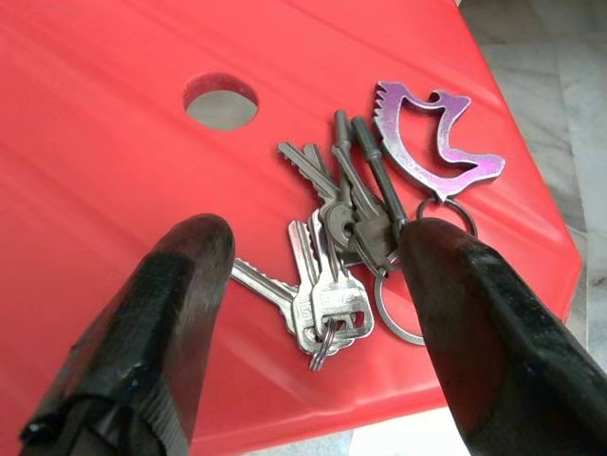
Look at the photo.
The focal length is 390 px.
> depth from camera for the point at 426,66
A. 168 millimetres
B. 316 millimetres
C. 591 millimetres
A.
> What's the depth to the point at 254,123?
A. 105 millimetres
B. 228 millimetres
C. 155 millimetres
C.
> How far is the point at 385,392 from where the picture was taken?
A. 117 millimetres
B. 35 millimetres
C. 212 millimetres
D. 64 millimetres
A.
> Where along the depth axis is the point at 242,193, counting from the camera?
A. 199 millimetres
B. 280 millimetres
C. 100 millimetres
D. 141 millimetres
D.
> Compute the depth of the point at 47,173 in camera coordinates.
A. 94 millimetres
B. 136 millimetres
B.
